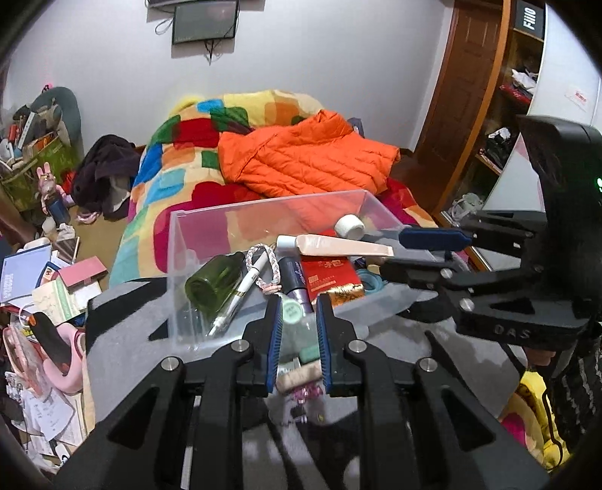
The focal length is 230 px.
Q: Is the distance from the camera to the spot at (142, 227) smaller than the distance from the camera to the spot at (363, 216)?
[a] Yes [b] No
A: [b] No
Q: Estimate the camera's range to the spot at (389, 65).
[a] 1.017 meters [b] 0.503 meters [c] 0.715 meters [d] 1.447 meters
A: [d] 1.447 meters
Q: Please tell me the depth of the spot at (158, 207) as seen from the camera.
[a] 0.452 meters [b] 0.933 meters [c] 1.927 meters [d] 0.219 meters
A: [a] 0.452 meters
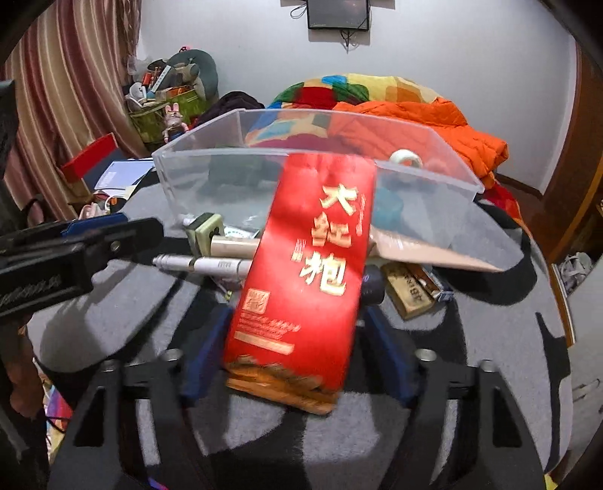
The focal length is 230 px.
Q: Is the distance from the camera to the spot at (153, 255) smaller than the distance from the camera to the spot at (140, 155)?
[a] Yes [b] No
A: [a] Yes
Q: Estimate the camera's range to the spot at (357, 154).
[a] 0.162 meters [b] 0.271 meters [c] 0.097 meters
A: [b] 0.271 meters
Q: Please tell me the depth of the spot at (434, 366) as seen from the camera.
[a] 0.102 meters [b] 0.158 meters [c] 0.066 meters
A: [c] 0.066 meters
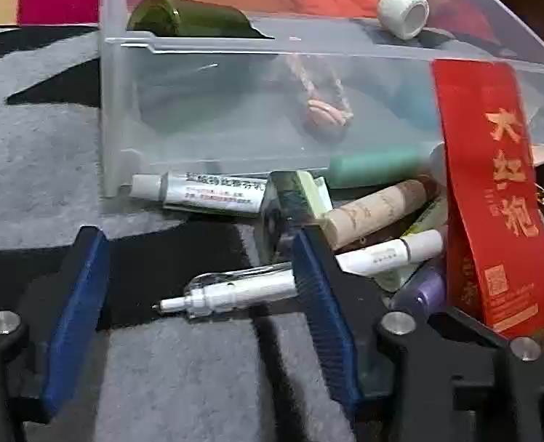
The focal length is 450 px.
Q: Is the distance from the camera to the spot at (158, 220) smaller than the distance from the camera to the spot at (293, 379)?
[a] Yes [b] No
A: [b] No
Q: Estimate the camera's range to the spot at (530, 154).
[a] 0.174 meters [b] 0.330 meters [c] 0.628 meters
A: [a] 0.174 meters
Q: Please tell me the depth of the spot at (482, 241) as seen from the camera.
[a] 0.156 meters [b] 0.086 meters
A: [a] 0.156 meters
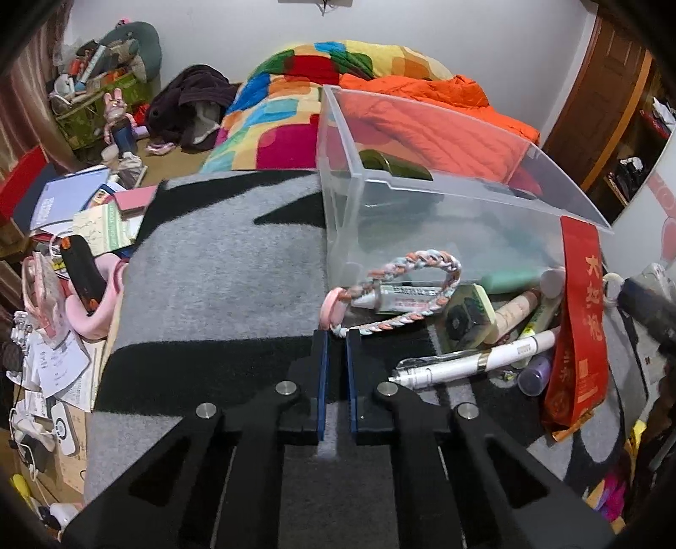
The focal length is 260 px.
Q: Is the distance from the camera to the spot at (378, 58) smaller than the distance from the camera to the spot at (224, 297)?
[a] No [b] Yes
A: [a] No
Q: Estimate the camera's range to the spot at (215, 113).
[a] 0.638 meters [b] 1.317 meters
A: [a] 0.638 meters
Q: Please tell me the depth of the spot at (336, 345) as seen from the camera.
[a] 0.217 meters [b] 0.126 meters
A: [b] 0.126 meters
